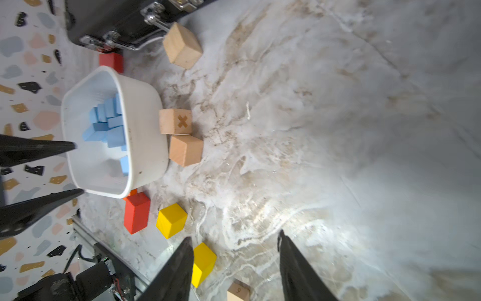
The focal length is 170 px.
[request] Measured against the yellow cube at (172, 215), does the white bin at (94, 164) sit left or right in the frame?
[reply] left
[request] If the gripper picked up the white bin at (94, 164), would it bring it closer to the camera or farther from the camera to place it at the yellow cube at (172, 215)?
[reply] closer
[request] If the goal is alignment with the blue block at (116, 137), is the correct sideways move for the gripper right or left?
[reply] left
